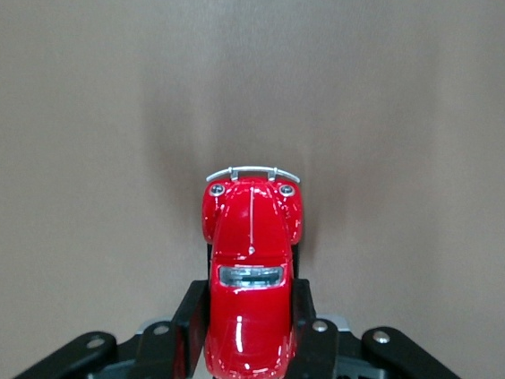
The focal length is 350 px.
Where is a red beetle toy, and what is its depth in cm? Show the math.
Position in the image: (252, 213)
Endpoints: (209, 272), (295, 272)
Size in the image = 295 - 209 = 86 px
Physical size ~ 3.4 cm
Depth = focal length * physical size / size in the image = 350 * 3.4 / 86 = 13.8 cm
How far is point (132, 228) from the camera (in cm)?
17.3
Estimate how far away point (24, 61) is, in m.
0.161
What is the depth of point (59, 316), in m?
0.179
